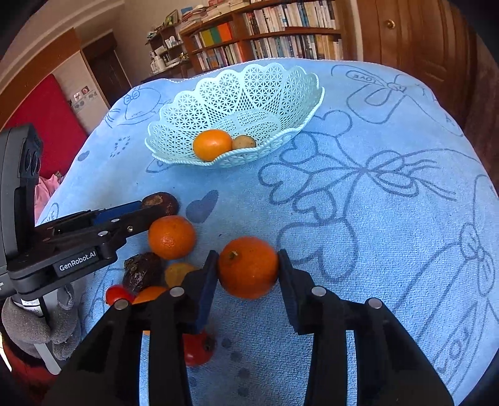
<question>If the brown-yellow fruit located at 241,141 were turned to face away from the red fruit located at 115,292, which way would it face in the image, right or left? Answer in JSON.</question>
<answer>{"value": "right"}</answer>
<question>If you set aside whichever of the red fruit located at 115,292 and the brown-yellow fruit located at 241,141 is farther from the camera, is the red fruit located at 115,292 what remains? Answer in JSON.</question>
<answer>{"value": "yes"}</answer>
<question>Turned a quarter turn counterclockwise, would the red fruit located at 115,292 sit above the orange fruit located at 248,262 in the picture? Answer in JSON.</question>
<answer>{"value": "no"}</answer>
